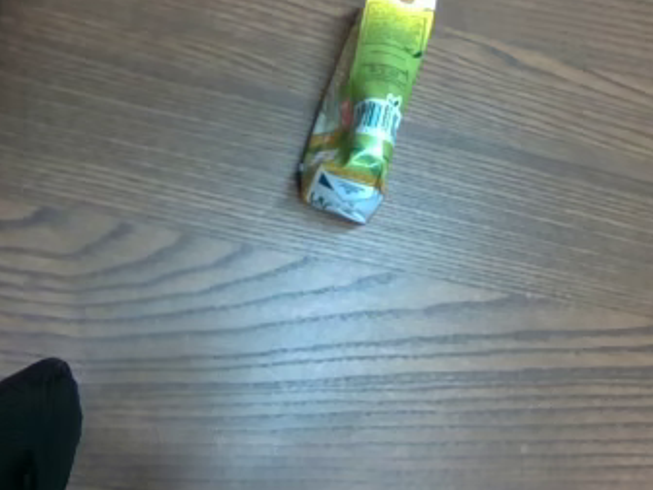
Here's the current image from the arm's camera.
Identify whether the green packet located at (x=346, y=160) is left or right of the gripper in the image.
Left.
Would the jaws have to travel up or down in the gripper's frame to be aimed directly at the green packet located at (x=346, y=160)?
Down.
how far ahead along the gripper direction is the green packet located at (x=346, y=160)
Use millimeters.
208 mm.
